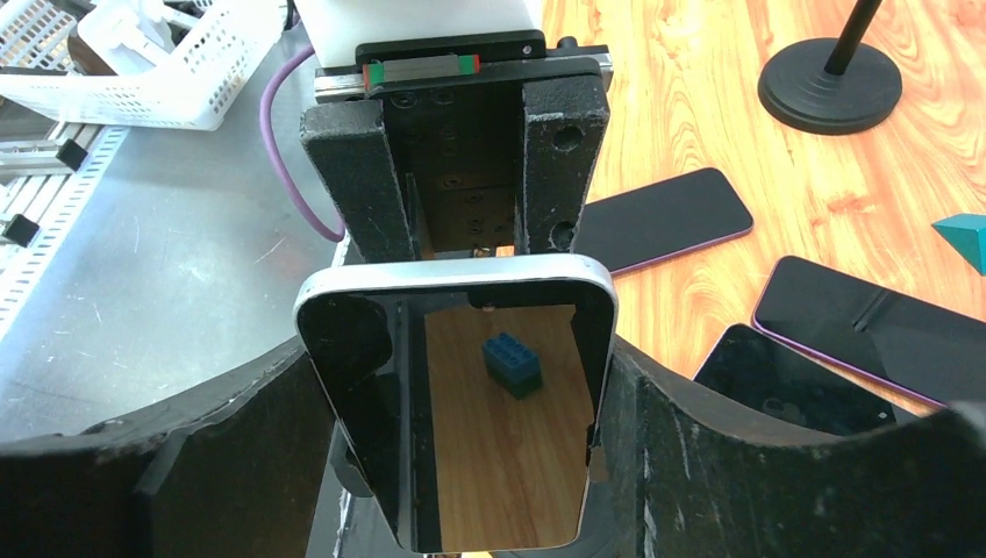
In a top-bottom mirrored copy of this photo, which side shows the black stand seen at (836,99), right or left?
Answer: Right
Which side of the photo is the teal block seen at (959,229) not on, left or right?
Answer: Left
